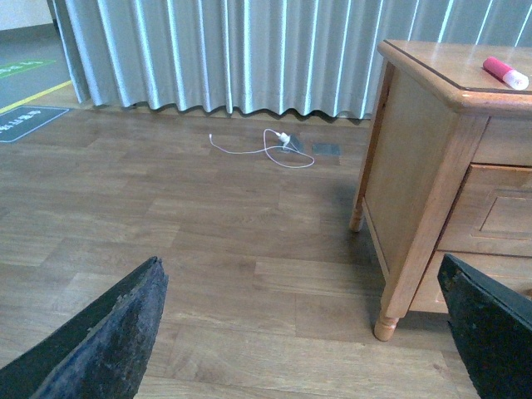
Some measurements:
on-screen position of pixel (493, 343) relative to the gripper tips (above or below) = below
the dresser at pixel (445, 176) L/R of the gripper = right
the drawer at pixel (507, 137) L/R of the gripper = right
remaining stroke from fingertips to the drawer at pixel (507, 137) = 12.5 in
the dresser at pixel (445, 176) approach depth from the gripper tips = 12.8 in
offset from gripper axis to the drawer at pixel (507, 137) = 11.5 in right and 2.5 in down
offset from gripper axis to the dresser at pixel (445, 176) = 9.2 in right and 4.7 in down
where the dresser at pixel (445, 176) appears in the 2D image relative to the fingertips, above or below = above
